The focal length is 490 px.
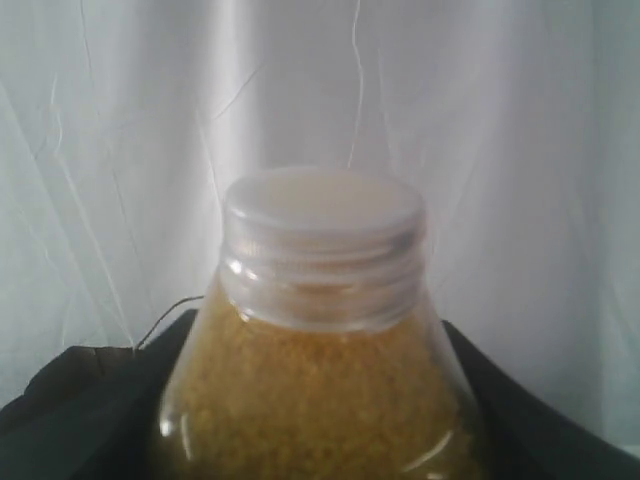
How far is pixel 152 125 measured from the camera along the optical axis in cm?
65.5

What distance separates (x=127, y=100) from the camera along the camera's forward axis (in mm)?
648

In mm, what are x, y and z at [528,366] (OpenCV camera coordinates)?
(281, 198, 667)

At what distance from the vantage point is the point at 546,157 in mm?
554

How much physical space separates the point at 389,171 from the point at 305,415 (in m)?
0.545

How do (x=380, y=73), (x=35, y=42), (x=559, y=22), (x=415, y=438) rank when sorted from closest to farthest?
1. (x=415, y=438)
2. (x=559, y=22)
3. (x=380, y=73)
4. (x=35, y=42)

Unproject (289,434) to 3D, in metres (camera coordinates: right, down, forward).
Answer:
(-0.004, 0.030, 0.069)

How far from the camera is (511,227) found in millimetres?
595

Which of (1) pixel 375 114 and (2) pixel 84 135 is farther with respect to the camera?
(2) pixel 84 135

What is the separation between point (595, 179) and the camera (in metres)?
0.553

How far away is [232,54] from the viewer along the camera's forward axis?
59.3 cm

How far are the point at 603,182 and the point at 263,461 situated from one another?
0.592 meters

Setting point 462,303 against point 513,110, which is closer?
point 513,110

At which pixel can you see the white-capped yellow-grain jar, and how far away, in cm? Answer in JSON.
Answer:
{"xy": [320, 400], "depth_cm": 7.7}

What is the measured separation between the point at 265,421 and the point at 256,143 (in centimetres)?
56.9

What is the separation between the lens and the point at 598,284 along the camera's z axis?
60.4 cm

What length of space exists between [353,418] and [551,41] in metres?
0.536

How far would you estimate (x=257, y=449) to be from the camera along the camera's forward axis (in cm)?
6.5
